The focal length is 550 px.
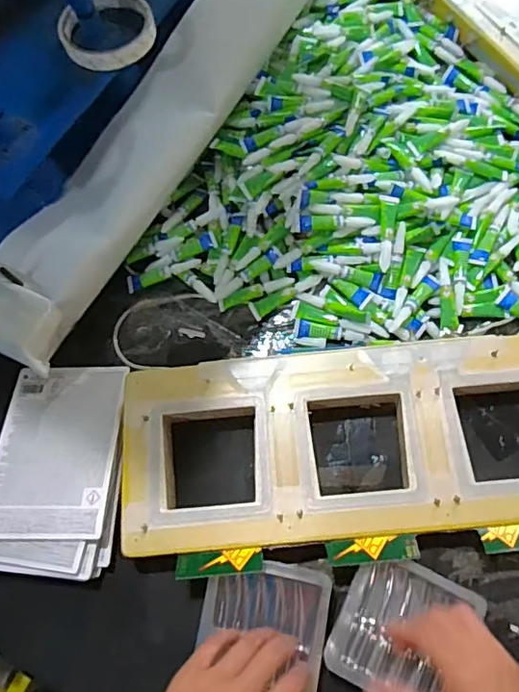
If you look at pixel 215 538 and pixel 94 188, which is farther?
pixel 94 188

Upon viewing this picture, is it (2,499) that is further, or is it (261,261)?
(261,261)

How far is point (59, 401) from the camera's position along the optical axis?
56.2 centimetres

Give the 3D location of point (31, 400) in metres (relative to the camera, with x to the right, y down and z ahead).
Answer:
(-0.227, 0.055, 0.565)

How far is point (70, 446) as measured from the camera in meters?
0.534

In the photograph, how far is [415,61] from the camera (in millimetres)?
661

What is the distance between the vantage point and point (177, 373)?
20.69 inches

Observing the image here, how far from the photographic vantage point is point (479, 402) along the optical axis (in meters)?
0.538

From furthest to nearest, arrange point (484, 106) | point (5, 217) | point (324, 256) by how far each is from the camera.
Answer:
point (484, 106)
point (324, 256)
point (5, 217)

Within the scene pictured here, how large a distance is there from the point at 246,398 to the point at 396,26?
1.696 ft

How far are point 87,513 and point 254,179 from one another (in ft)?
1.210

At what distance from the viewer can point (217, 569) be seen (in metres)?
0.466

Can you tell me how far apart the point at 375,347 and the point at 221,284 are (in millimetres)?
176

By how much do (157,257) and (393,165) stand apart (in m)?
0.275

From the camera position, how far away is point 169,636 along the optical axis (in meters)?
0.497

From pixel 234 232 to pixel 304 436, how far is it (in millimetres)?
233

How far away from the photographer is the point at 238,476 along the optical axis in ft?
1.737

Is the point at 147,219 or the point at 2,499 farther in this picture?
the point at 147,219

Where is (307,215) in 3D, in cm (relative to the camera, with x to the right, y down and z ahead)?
(5.0, -13.5, 56.4)

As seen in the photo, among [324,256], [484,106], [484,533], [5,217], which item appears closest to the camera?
[484,533]

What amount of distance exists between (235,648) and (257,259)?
0.356 meters

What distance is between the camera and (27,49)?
52.9 cm

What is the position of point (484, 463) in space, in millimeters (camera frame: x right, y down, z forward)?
(212, 110, 507)
